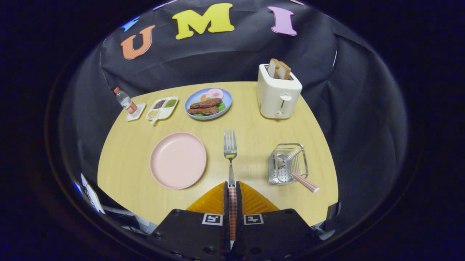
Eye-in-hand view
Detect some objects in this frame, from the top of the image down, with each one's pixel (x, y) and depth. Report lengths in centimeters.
- bread slice: [274, 65], 33.3 cm
- bread slice: [284, 71], 33.7 cm
- white toaster: [277, 98], 33.7 cm
- blue plate: [227, 99], 49.8 cm
- brown meat: [208, 103], 44.1 cm
- brown meat: [210, 111], 42.3 cm
- white condiment tray: [164, 112], 45.9 cm
- metal wire basket: [286, 158], 32.4 cm
- pink plate: [178, 160], 33.7 cm

